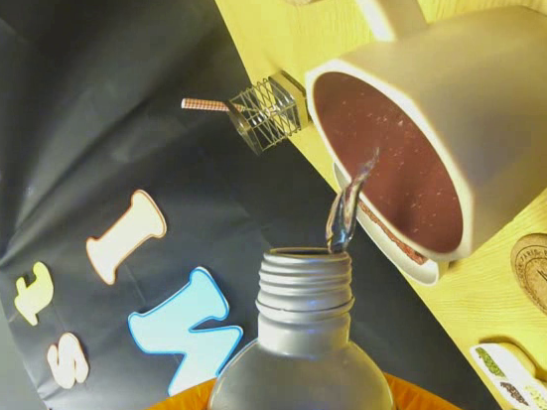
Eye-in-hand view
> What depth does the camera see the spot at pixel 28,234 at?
approx. 94.4 cm
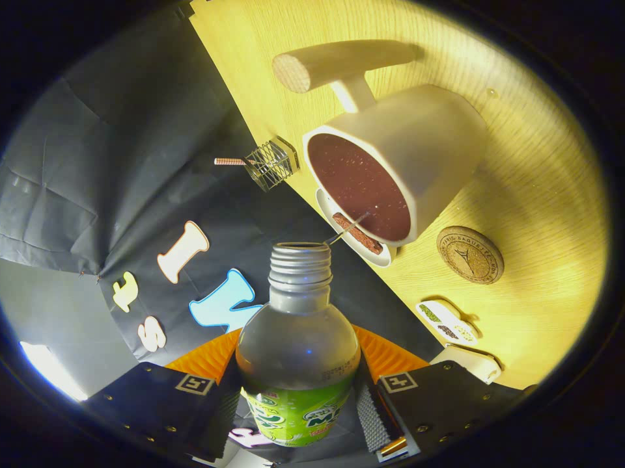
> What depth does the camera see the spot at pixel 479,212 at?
approx. 14.4 cm
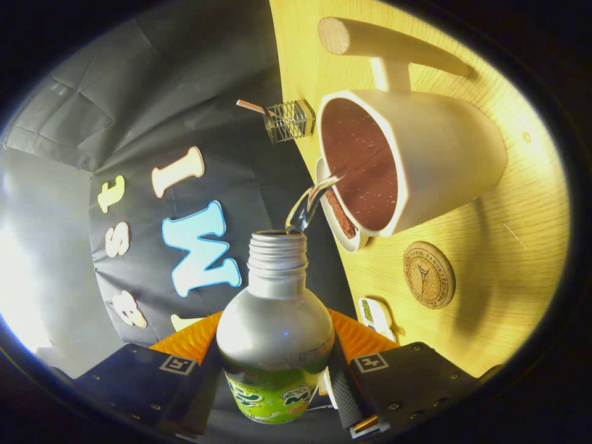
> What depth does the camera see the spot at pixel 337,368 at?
approx. 7.1 cm
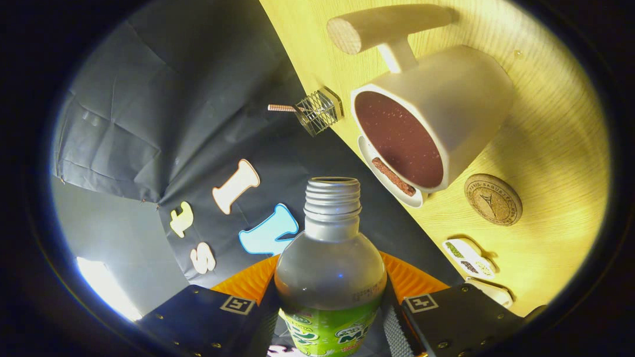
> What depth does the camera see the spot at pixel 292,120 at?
approx. 81.0 cm
